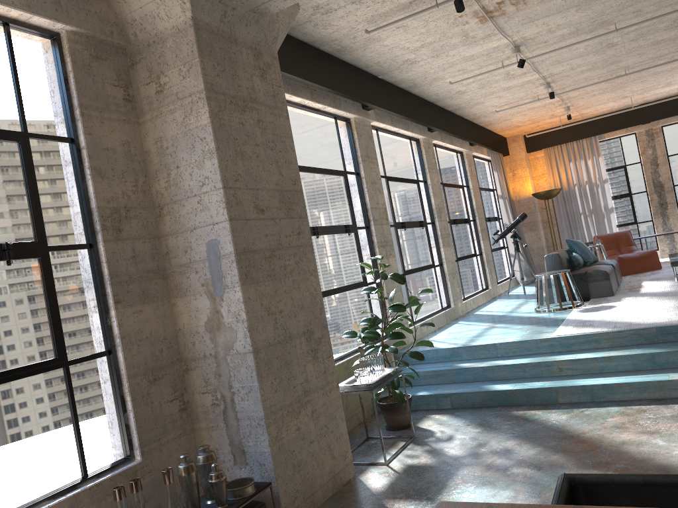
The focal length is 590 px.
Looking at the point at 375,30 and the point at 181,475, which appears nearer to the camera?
the point at 181,475

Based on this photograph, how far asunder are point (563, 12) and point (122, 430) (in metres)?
5.64

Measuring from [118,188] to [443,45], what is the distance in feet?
13.7

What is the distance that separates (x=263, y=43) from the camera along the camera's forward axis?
4.18 metres

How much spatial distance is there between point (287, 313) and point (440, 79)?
4.86 meters

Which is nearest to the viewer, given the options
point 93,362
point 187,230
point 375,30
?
point 93,362

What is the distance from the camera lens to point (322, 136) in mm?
6114

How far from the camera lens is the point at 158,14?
360 centimetres

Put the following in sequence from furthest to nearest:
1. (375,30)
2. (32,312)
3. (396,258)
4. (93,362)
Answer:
(396,258), (375,30), (93,362), (32,312)

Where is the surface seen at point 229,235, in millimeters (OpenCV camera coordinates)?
(-657, -113, 3519)

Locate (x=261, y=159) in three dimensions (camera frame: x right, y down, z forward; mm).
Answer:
(-519, -630, 3920)

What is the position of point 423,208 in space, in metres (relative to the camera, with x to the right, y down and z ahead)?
(1.20, -0.66, 8.38)

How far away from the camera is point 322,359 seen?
13.6ft

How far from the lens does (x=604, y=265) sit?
847 cm

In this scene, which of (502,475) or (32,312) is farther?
(502,475)

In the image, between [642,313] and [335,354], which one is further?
[642,313]

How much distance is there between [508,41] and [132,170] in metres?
4.73

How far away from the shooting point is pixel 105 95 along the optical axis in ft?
11.8

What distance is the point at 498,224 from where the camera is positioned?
12.2 m

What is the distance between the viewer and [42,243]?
313cm

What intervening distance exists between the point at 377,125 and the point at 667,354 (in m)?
4.09

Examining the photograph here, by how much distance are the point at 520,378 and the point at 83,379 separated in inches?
154

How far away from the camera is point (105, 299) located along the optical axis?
3.39 meters
